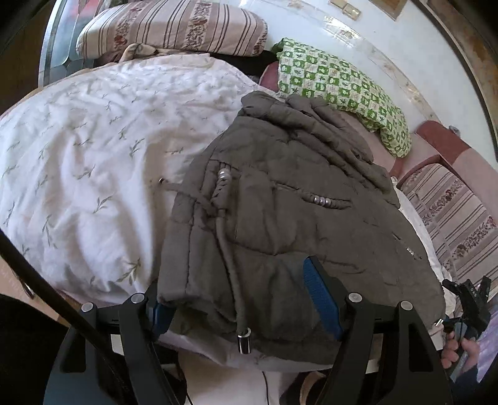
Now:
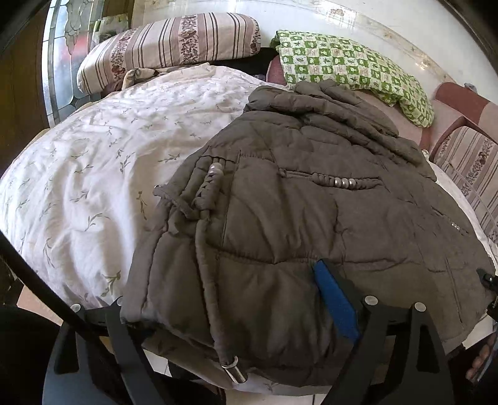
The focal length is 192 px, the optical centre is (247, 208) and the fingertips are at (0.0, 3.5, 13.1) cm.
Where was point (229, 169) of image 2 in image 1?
[233, 176]
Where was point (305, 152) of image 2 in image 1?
[293, 168]
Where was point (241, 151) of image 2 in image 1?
[243, 160]
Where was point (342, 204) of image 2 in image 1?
[320, 219]
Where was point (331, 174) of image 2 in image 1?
[312, 192]
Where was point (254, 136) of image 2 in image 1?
[254, 147]
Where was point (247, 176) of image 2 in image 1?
[250, 184]
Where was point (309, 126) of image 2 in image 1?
[295, 141]
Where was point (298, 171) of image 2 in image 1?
[287, 185]
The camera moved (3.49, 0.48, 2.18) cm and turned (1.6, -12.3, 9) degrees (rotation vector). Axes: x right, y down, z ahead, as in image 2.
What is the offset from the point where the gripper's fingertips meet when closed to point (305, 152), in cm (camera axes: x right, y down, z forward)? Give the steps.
In image 1: (293, 168)
Lens distortion: too large to triangulate
Depth ~ 19.7 cm
Right of the camera ~ 6.4 cm
Down from the camera ~ -6.1 cm
Offset = (right, down, depth) - fingertips = (6.4, -6.1, 19.7) - (0.0, 3.5, 13.1) = (6.4, -9.6, 6.6) cm
Between the fingers? no
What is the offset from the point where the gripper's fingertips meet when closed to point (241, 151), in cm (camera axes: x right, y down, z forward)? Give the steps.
In image 1: (243, 160)
Lens distortion: small
With the camera's turn undone = (243, 160) rotated by (-1.6, 12.3, -9) degrees = (277, 163)
Shift in x = 277 - 241 = 36 px
Pixels from centre = 277 - 247 = 30 px
Depth = (focal length * move right - pixels from centre * move ahead) / shift = (192 * 3.49 - 30 * 2.18) / 36 = (670.08 - 65.4) / 36 = 604.68 / 36 = 16.8 cm
Right of the camera ~ -0.5 cm
Down from the camera ~ -5.2 cm
Offset = (right, down, depth) - fingertips = (-0.5, -5.2, 16.8) - (0.0, 3.5, 13.1) = (-0.5, -8.7, 3.7) cm
Between the fingers? no
